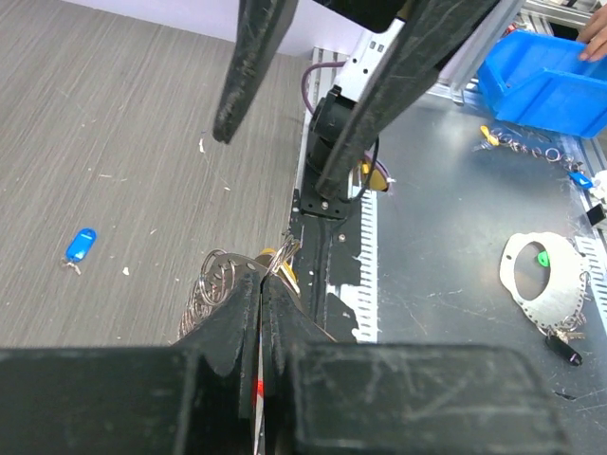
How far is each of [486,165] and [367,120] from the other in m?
0.696

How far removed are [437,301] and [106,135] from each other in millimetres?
531

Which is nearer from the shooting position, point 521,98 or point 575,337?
point 575,337

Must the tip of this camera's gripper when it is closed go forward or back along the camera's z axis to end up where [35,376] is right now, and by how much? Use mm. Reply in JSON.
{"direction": "back", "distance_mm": 117}

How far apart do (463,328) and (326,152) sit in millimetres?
299

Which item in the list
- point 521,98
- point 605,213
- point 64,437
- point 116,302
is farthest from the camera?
point 521,98

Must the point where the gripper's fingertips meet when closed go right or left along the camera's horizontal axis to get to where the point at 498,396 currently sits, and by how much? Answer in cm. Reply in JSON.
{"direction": "right", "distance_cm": 3.2}

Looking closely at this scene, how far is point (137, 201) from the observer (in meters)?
0.540

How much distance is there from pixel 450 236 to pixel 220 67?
48.9cm

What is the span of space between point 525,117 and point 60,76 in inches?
33.16

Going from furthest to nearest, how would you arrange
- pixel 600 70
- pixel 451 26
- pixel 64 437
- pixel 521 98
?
pixel 600 70
pixel 521 98
pixel 451 26
pixel 64 437

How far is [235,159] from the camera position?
0.623m

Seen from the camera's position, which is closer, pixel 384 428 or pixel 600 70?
pixel 384 428

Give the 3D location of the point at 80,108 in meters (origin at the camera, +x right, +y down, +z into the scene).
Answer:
(-0.346, -0.185, 0.603)

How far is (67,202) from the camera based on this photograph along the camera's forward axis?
513 millimetres

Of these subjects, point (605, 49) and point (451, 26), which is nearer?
point (451, 26)

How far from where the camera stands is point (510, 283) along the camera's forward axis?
615mm

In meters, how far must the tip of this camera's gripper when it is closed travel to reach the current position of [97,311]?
0.381

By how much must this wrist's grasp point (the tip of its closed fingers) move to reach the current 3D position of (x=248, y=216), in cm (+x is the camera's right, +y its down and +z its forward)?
(-6.1, -3.4, 42.4)

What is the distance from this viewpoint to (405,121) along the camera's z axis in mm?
764

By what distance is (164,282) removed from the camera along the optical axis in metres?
0.489

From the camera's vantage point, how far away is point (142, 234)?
0.515 meters

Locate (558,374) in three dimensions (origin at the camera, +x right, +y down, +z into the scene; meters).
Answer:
(0.326, 0.190, 0.554)

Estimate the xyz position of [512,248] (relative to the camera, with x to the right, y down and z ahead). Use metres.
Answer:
(0.316, 0.032, 0.653)

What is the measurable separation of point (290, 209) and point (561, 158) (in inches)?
21.68

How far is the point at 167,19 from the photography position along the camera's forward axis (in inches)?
30.10

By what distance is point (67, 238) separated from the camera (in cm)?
48.7
